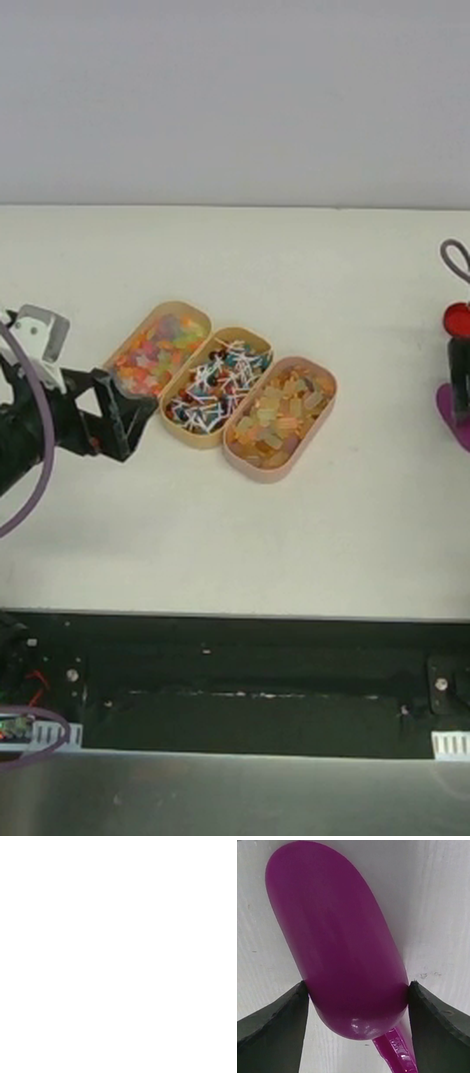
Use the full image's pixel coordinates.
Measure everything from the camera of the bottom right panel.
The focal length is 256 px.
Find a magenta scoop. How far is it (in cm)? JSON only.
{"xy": [334, 931], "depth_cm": 12.4}
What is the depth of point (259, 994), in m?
0.184
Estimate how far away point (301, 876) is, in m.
0.121
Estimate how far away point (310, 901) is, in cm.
12.2
